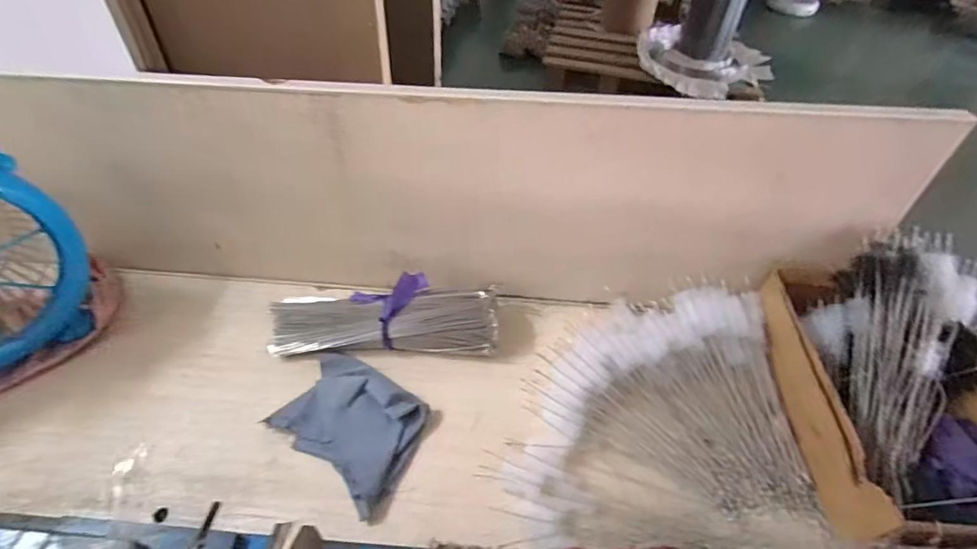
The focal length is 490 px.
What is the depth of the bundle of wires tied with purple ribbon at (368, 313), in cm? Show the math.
Edges: (271, 315), (496, 313)
Real size ≈ 26.0 cm
Apparent size = √((496 − 271)² + (315 − 313)²) = 225 px
Depth = focal length × real size ÷ apparent size = 490 × 26.0 ÷ 225 = 56.6 cm
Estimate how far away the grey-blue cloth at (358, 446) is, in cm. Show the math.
Edges: (264, 418), (373, 519)
Real size ≈ 15.3 cm
Apparent size = √((373 − 264)² + (519 − 418)²) = 149 px
Depth = focal length × real size ÷ apparent size = 490 × 15.3 ÷ 149 = 50.3 cm
